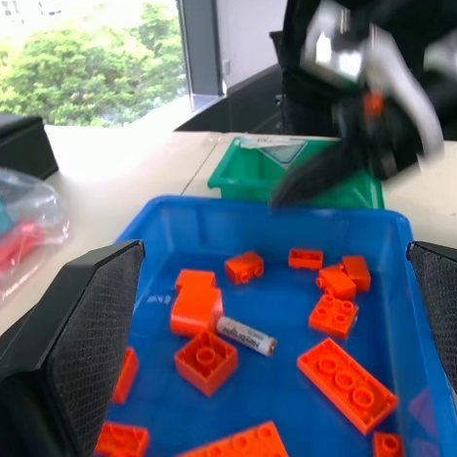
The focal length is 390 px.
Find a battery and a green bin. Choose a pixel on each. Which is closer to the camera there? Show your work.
Battery: pixel (246, 337), depth ≈ 27.7 cm
Green bin: pixel (246, 171), depth ≈ 44.4 cm
Compare the depths: 27.7 < 44.4
Answer: battery
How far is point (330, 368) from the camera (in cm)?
24.8
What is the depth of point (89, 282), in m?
0.070
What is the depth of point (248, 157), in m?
0.447
